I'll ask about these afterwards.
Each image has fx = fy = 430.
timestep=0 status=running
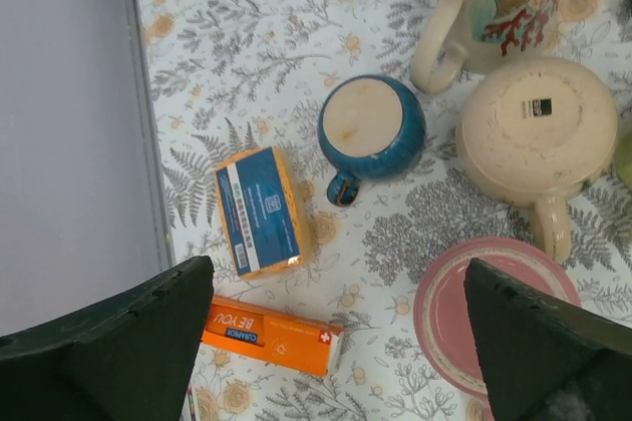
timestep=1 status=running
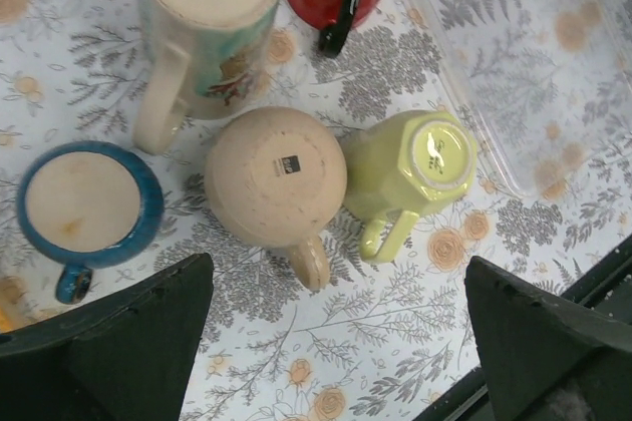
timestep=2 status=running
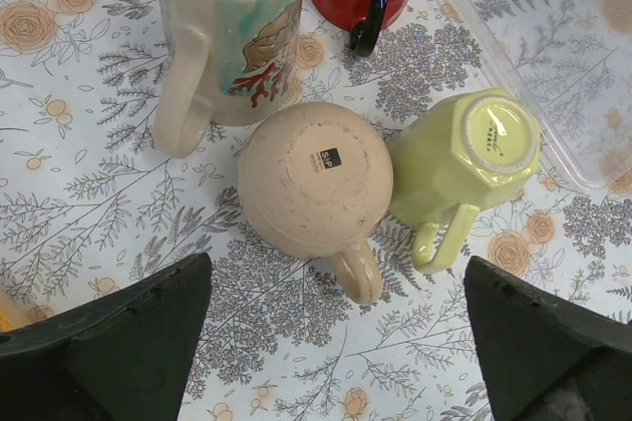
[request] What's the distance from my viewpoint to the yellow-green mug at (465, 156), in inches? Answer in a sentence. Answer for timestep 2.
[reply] In camera coordinates, the yellow-green mug at (465, 156) has a depth of 9.6 inches.
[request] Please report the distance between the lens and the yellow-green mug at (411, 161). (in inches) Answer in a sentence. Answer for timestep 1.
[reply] Looking through the camera, the yellow-green mug at (411, 161) is about 11.0 inches away.
